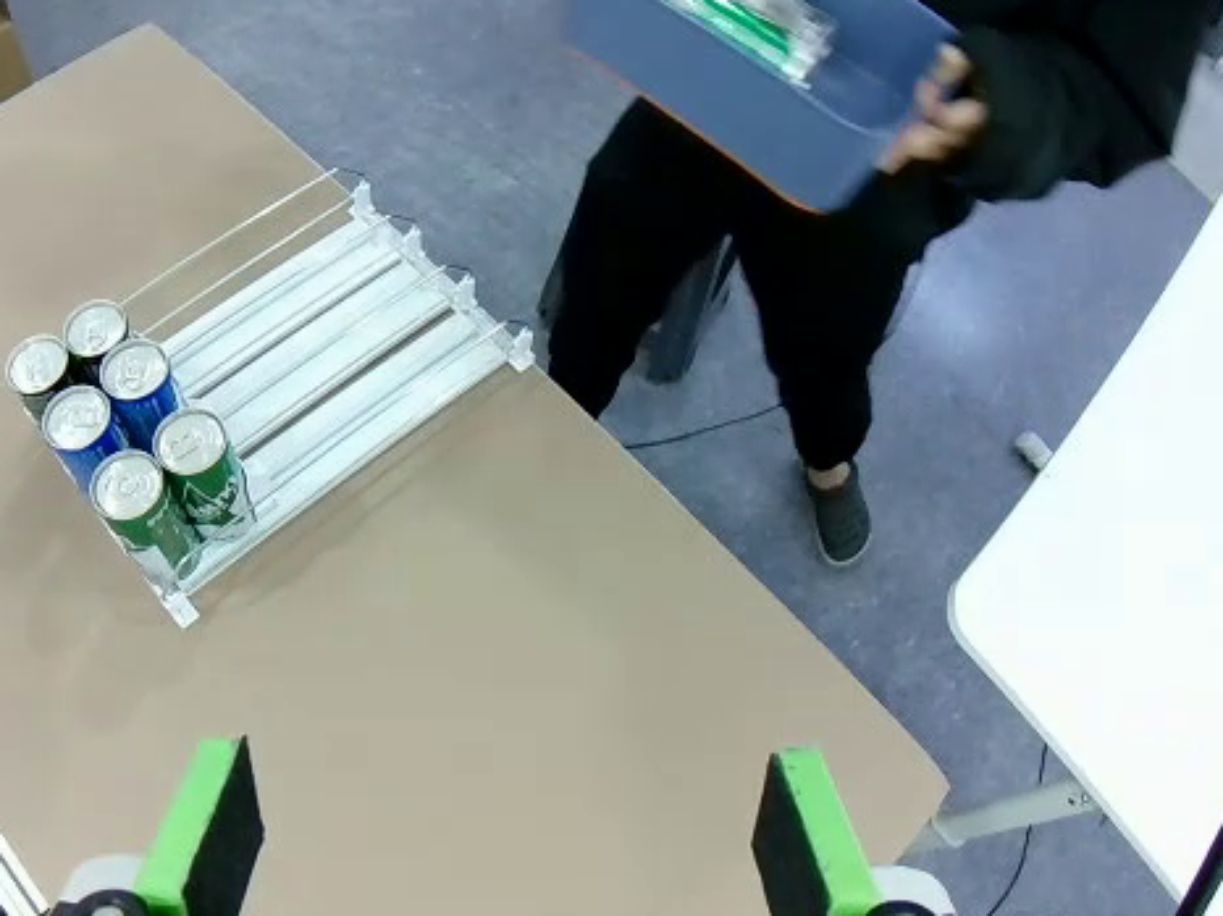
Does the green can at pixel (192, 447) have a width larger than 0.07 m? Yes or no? no
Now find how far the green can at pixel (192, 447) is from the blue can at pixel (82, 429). around 0.084 m
